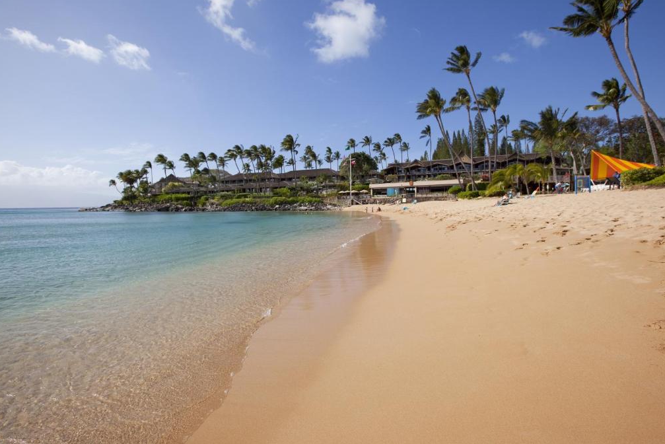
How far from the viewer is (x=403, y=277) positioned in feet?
22.6

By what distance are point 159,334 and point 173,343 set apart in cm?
57

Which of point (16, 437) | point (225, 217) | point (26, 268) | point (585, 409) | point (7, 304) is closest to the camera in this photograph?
point (585, 409)

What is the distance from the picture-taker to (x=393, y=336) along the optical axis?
394cm

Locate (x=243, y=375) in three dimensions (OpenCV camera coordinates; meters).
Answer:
(-1.03, 1.77, 3.44)

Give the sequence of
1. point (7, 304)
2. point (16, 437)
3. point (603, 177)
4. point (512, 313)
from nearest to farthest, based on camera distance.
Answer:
point (16, 437) < point (512, 313) < point (7, 304) < point (603, 177)

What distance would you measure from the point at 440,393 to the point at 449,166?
71.1 metres

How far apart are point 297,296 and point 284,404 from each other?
3.66 m

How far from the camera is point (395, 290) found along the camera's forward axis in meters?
5.99

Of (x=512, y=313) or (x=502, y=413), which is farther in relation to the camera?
(x=512, y=313)

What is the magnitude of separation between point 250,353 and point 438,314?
2732 mm

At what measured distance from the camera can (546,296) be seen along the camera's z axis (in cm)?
444

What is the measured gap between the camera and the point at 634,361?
267 centimetres

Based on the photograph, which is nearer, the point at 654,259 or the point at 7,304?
the point at 654,259

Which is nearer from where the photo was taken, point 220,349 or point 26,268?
point 220,349

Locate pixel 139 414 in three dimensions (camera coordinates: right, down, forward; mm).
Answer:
(-1915, 1906, 2952)

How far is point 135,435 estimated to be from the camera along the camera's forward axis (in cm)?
267

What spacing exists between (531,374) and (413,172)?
74852 mm

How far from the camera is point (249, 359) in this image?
3.82 metres

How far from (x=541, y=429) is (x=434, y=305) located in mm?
2741

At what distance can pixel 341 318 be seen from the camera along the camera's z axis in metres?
4.90

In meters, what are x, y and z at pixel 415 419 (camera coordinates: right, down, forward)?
(0.65, 1.56, 2.37)

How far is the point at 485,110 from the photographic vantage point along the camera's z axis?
142 ft
